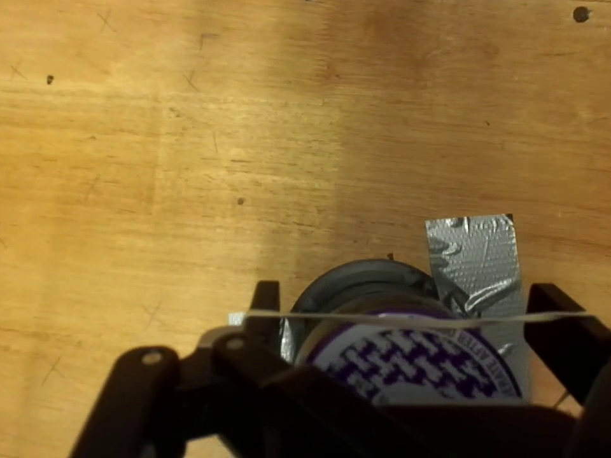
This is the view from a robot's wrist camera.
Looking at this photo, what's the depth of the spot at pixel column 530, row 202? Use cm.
25.9 centimetres.
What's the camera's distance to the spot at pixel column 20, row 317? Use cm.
28.1 centimetres.
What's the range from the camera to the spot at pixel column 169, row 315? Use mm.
273 millimetres.
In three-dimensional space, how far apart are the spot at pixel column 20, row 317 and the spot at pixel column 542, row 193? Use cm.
31.1 centimetres.
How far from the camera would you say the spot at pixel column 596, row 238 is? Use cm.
25.4 centimetres.
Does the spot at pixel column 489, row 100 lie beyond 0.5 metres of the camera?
No.
